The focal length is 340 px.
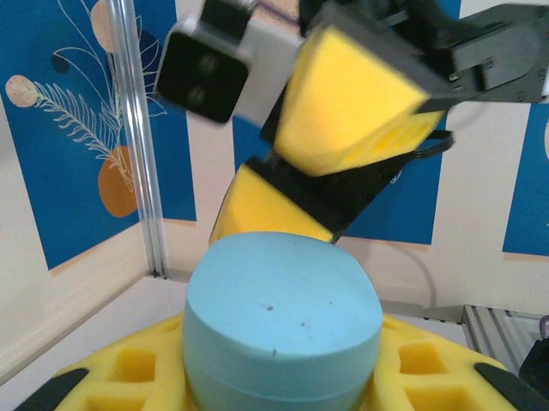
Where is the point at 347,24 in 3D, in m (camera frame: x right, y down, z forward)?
(0.021, -0.053, 0.099)

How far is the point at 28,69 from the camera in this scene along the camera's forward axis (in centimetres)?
54.8

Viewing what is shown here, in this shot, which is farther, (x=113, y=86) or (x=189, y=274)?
(x=189, y=274)

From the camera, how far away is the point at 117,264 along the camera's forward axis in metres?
0.767

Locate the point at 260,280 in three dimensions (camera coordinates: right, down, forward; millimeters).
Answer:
(-3, 15, 66)

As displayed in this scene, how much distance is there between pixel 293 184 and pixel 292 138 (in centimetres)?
9.2

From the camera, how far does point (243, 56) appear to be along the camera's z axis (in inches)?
6.33

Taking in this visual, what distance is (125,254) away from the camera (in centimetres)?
79.2

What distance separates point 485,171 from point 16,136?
0.796 m

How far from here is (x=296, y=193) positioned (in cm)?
17.2

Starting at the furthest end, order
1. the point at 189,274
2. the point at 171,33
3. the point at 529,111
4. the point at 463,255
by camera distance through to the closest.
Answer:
the point at 189,274 > the point at 463,255 > the point at 529,111 > the point at 171,33

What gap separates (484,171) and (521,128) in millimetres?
88

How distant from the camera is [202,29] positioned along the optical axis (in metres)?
0.155

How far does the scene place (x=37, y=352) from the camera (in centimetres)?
59.4

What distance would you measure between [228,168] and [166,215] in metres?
0.221

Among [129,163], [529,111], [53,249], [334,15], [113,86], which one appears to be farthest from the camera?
[129,163]

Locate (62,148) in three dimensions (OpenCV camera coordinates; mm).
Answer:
(-393, -104, 617)

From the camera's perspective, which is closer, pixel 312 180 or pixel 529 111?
pixel 312 180

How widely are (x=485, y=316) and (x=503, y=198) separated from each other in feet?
0.757

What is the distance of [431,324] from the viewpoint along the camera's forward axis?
0.624 m

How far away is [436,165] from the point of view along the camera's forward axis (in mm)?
621

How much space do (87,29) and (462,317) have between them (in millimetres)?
938
